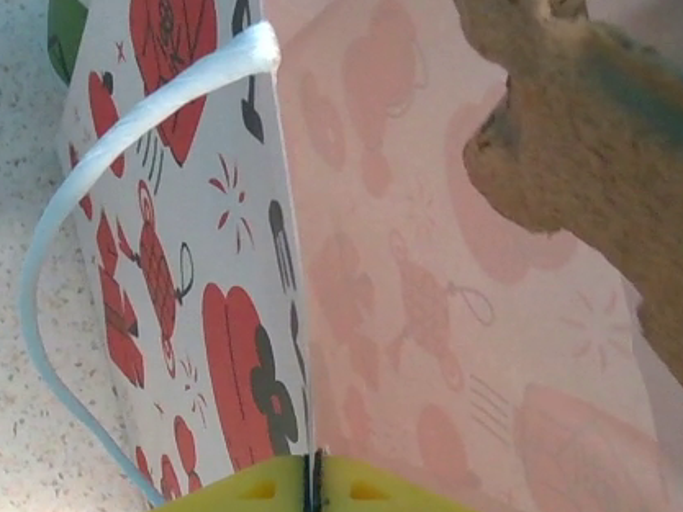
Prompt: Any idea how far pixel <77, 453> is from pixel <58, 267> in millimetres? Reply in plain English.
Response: Straight line: 92 mm.

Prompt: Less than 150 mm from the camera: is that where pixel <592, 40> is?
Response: Yes

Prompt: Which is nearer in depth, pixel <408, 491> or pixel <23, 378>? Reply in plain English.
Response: Pixel <408, 491>, I think.

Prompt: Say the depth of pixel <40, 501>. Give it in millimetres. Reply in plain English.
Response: Its depth is about 284 mm.

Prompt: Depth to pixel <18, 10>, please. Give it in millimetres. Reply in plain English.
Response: It's about 336 mm away.

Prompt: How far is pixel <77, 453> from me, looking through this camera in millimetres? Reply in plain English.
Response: Somewhere near 297 mm.

